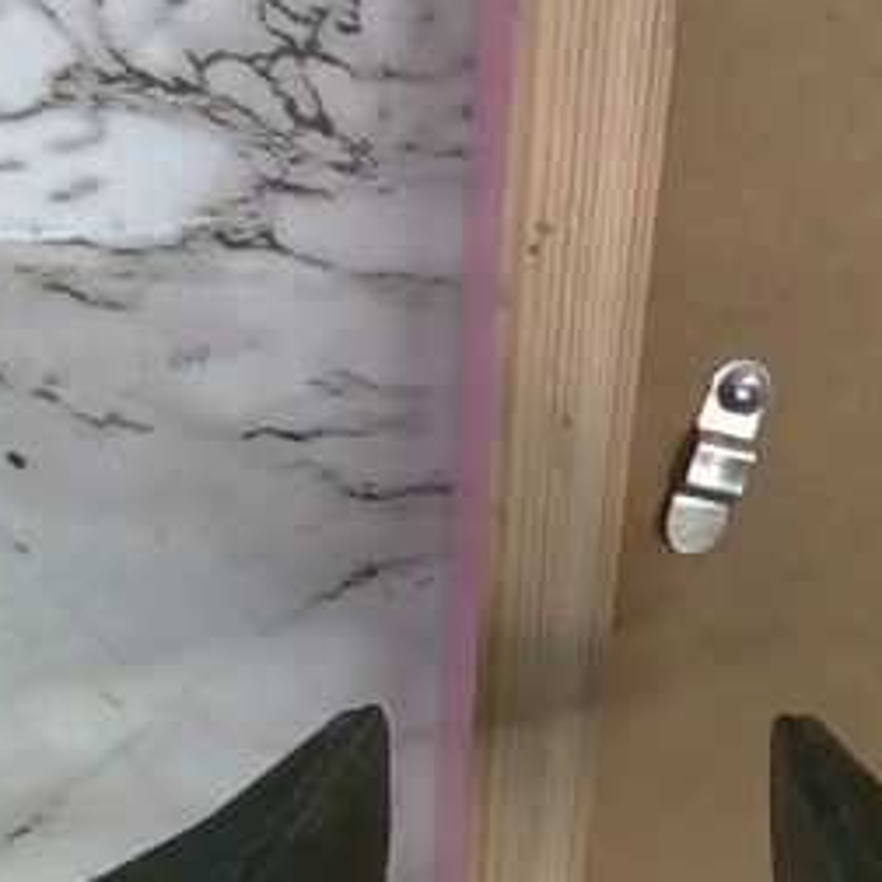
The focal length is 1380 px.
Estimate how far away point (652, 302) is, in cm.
15.0
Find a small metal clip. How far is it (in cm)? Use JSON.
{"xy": [719, 456], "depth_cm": 16.0}
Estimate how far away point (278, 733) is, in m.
0.174
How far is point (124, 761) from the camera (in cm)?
17.0
